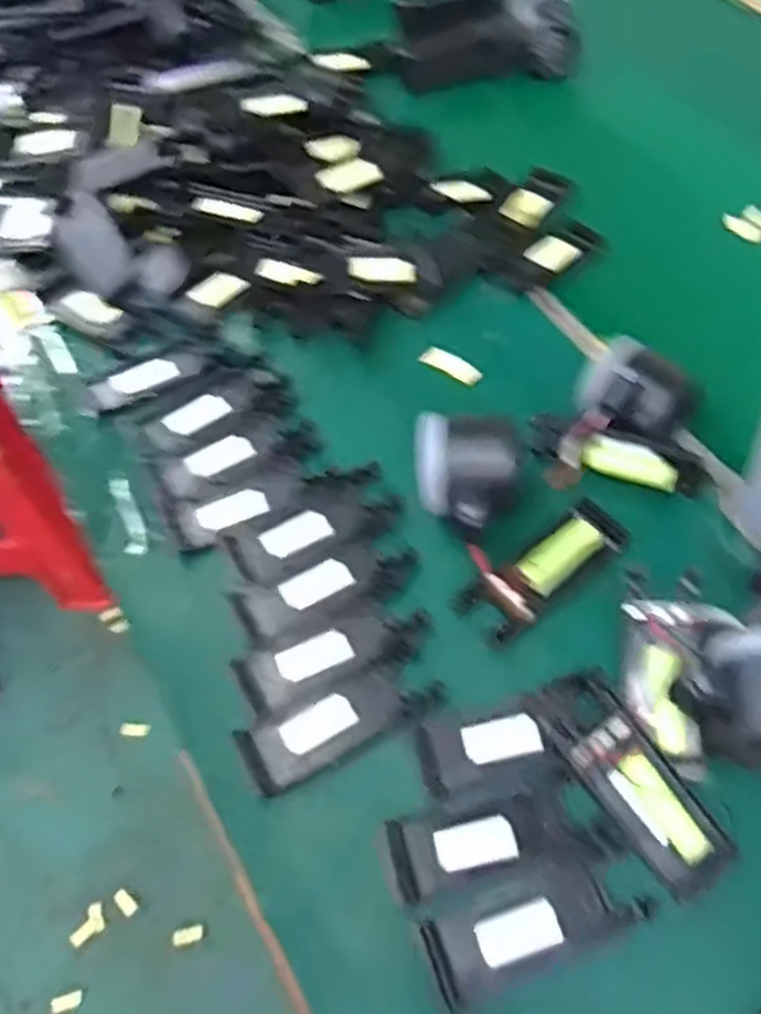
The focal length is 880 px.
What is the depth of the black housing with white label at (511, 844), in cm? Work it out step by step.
Opposite edges: (391, 873), (607, 832)
Physical span ≈ 10.3 cm
Apparent span = √((607 - 391)² + (873 - 832)²) = 220 px
Distance = focal length × physical span / apparent span = 880 × 10.3 / 220 = 41.2 cm
